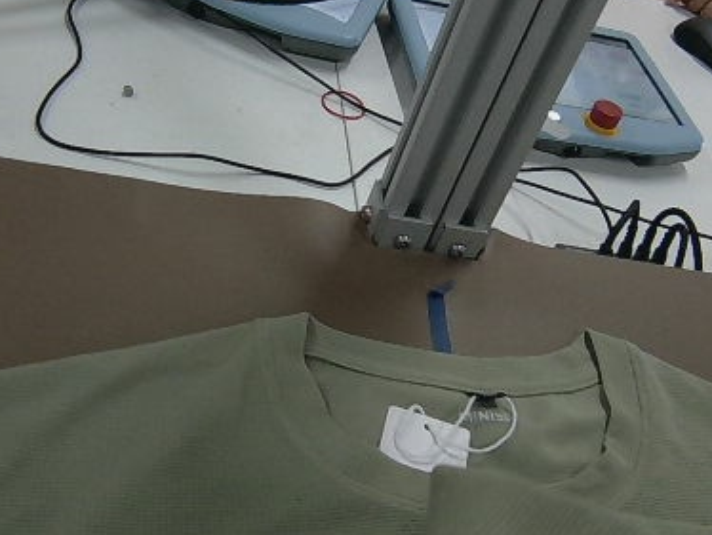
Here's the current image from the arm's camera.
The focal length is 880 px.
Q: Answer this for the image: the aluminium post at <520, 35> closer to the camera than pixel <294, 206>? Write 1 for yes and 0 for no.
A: 1
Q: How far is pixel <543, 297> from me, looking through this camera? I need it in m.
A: 0.518 m
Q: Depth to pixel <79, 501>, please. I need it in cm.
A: 35.6 cm
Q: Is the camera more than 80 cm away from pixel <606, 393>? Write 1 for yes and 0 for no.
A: 0
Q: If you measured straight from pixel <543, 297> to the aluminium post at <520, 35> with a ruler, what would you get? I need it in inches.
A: 6.5 in
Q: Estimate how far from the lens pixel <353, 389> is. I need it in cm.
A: 43.3 cm
